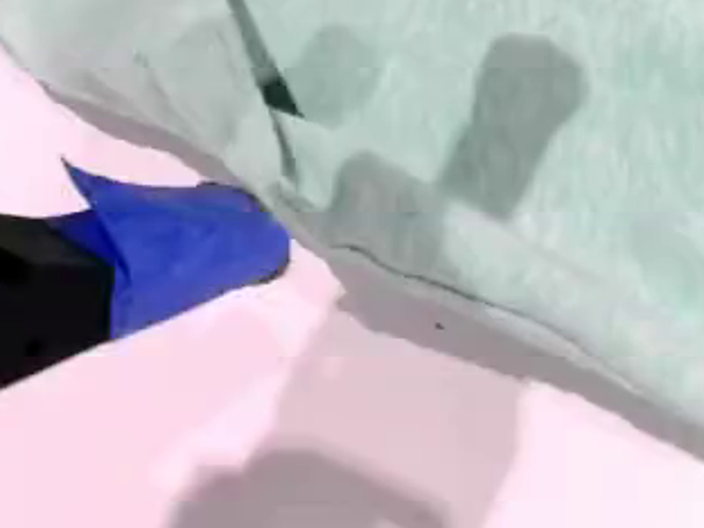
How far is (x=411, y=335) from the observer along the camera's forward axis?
0.148m

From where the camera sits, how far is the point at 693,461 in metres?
0.123

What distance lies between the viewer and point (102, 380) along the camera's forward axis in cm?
18.0

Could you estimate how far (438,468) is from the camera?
0.141 m

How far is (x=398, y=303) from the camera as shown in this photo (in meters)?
0.150

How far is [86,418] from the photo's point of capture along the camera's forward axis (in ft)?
0.594

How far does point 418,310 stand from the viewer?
0.485 feet

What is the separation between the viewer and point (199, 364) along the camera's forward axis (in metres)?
0.169

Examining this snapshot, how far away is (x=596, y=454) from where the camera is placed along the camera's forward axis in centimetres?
13.0
